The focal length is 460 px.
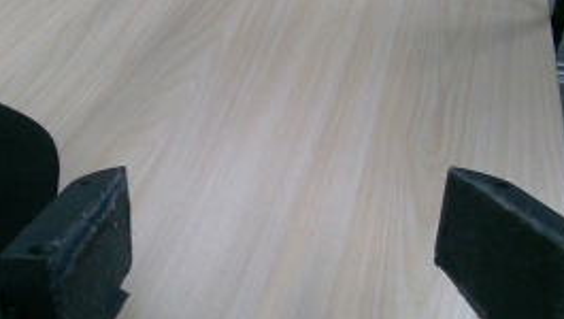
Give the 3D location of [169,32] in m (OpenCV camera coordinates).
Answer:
(-0.091, -0.102, 0.367)

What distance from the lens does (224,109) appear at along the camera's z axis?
0.303 meters

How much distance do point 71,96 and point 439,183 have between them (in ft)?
0.815

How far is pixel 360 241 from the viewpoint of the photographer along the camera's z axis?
233mm

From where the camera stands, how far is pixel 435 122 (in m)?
0.289

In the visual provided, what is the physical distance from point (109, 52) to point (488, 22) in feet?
0.948

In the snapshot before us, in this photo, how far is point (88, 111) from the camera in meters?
0.306

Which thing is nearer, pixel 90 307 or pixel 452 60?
pixel 90 307

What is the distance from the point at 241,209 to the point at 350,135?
0.083m

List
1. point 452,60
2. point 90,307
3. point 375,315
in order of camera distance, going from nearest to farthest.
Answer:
point 90,307, point 375,315, point 452,60

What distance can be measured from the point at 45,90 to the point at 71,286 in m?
0.299

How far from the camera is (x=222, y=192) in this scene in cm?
25.6

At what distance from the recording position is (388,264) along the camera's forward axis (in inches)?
8.83

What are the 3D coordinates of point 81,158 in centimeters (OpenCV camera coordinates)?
(-12.4, -0.1, 27.6)

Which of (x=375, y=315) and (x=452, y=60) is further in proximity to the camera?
(x=452, y=60)

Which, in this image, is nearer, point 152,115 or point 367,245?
point 367,245

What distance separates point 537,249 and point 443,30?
0.307 meters

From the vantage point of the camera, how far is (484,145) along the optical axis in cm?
27.5

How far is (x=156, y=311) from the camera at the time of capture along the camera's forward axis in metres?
0.209

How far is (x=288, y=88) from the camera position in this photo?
12.42 inches

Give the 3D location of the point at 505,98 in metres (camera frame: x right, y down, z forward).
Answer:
(0.139, -0.038, 0.301)

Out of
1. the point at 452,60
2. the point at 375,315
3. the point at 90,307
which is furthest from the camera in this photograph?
the point at 452,60

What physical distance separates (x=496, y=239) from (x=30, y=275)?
8.0 cm
